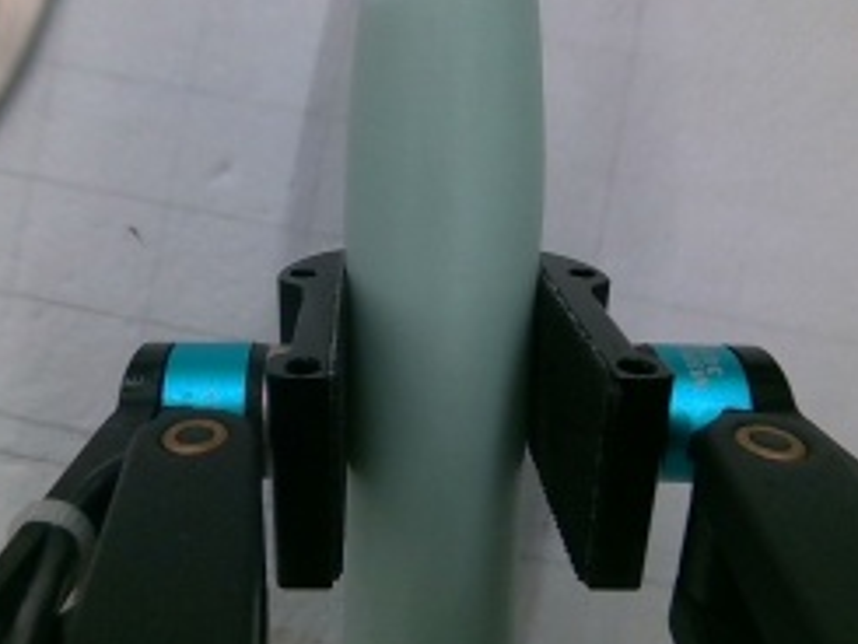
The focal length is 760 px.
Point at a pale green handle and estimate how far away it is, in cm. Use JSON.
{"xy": [446, 96], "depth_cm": 8.3}
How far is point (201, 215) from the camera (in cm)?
12.4
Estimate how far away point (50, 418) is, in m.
0.12
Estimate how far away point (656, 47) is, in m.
0.12
